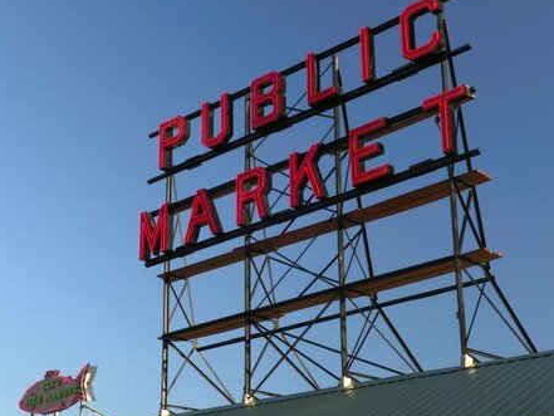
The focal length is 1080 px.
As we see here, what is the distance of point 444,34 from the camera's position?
34116mm

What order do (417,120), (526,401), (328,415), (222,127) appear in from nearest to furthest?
1. (526,401)
2. (328,415)
3. (417,120)
4. (222,127)

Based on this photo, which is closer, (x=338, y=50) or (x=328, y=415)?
(x=328, y=415)

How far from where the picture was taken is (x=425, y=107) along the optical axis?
33169 mm

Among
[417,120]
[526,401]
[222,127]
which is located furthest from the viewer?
[222,127]

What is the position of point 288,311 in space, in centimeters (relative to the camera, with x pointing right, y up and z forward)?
(38, -344, 3589)

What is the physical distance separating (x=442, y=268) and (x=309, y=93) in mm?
8992

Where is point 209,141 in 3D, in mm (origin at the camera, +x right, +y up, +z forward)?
(-2533, 2487, 40198)

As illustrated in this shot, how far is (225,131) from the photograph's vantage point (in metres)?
39.7

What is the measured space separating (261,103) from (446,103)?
856 centimetres

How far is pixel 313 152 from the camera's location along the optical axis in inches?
1411

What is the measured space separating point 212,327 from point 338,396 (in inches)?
321

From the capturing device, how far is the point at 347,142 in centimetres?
3548

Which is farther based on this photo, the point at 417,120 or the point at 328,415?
the point at 417,120

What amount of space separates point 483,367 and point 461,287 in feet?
11.6

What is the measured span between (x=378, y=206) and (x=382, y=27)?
6.50 meters

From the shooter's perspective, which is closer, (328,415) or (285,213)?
(328,415)

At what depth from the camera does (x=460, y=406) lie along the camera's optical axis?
966 inches

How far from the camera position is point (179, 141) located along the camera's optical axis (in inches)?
1631

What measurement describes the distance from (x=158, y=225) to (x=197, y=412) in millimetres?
7942

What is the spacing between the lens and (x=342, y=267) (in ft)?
114

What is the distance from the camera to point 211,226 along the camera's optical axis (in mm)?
38216

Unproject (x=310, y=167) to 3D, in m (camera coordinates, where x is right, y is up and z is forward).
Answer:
(1.13, 1.33, 35.72)
